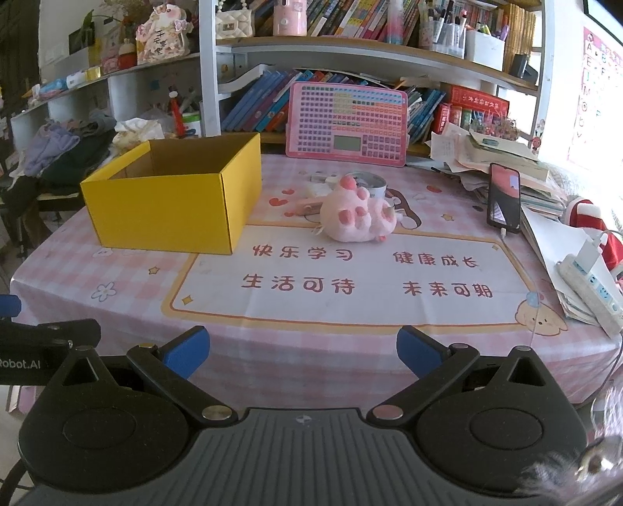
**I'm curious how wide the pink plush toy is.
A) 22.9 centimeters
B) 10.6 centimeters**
B

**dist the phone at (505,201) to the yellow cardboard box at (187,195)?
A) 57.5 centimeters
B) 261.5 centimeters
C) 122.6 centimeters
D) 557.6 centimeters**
A

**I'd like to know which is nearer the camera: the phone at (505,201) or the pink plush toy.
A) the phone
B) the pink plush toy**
B

